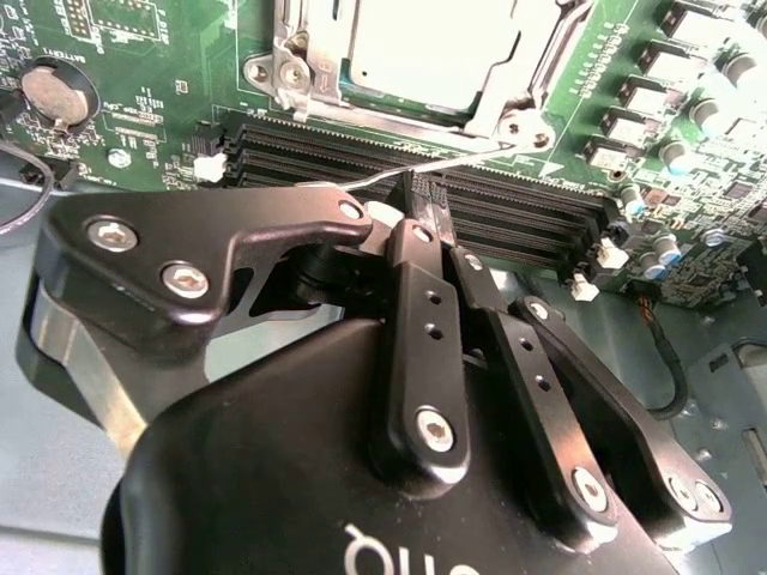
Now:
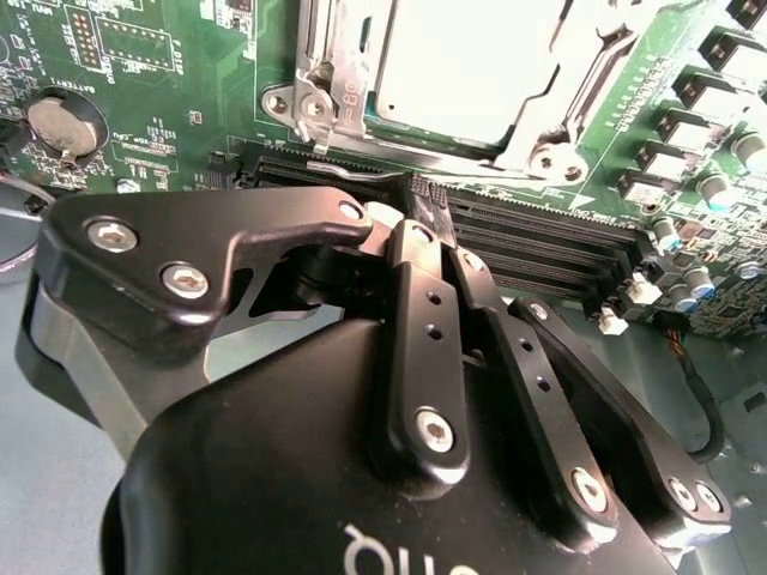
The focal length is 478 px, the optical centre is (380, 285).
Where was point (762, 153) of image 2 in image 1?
[716, 118]
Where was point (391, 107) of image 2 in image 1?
[364, 73]
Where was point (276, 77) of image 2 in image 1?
[256, 46]
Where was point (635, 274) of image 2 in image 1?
[604, 240]
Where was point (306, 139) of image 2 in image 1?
[286, 107]
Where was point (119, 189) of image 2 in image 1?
[110, 160]
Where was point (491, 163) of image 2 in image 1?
[461, 130]
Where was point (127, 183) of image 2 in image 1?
[118, 153]
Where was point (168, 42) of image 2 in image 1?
[153, 12]
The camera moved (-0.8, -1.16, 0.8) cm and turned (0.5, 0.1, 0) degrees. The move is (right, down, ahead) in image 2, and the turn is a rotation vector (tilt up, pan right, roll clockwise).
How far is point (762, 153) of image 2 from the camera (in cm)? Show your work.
Same point in image 1: (716, 118)
Lens distortion: small
Without the rotation = (716, 118) rotated by (-0.5, -0.1, 0) degrees = (714, 123)
Disparity in x = 714 - 762 = -48 px
Pixels from centre = 714 - 380 = 334 px
Depth = (focal length · move right - pixels from centre · move ahead) / disparity = (478 · (-0.8) - 334 · 0.8) / (-48) = (-382.4 - 267.2) / (-48) = -649.6 / (-48) = 13.5 cm
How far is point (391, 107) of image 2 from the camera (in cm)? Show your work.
Same point in image 1: (364, 73)
Lens distortion: small
Without the rotation = (364, 73) rotated by (-0.5, -0.1, 0) degrees = (363, 78)
Disparity in y = 78 - 107 = -29 px
Pixels from centre = 78 - 285 = -207 px
Depth = (focal length · move down - pixels from centre · move ahead) / disparity = (478 · (-1.16) - (-207) · 0.8) / (-29) = (-554.48 - (-165.6)) / (-29) = -388.88 / (-29) = 13.4 cm
